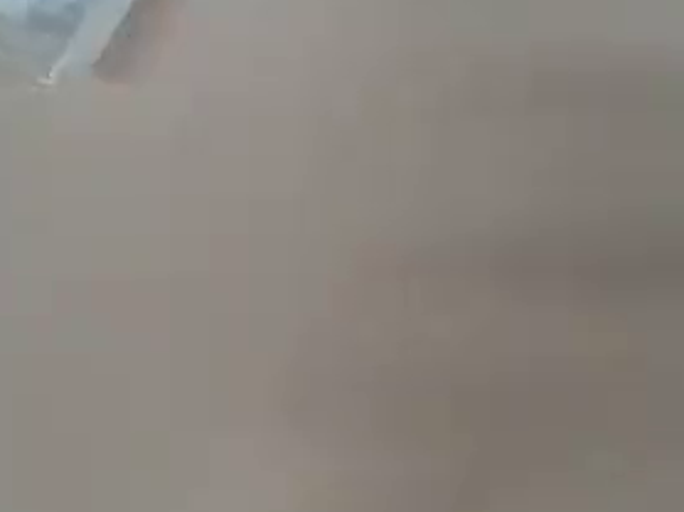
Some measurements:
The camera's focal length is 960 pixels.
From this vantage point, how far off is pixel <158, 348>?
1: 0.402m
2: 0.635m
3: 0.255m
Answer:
2
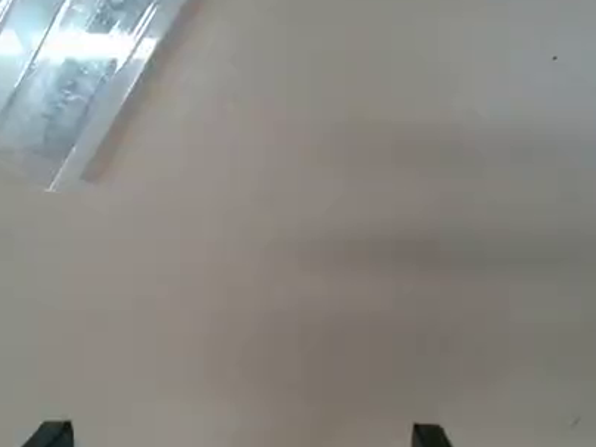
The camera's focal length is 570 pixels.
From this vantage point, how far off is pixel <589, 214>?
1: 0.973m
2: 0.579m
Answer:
2
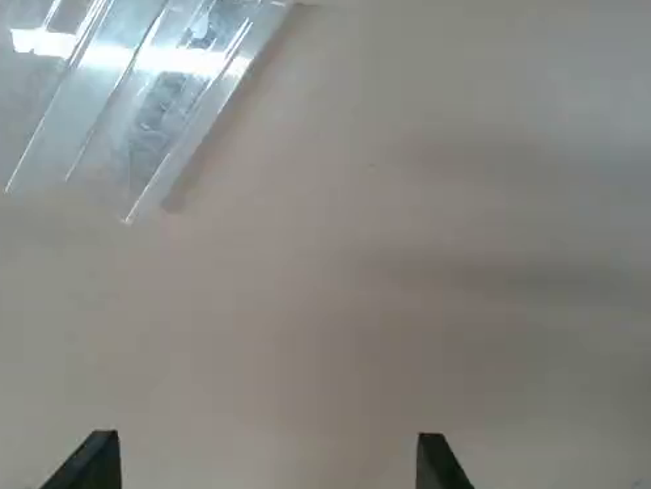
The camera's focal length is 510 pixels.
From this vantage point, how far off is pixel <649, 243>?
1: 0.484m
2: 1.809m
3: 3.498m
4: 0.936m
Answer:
1
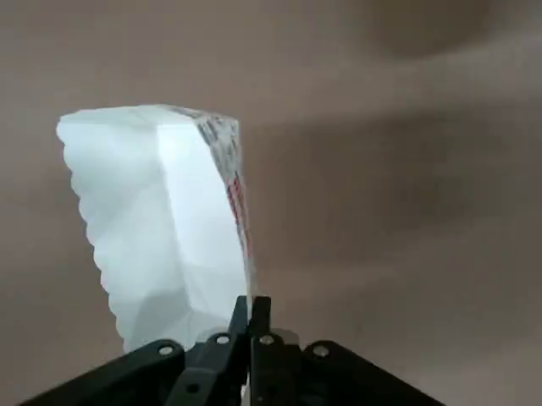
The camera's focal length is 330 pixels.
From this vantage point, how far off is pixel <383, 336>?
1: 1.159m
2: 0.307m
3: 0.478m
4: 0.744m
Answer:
2
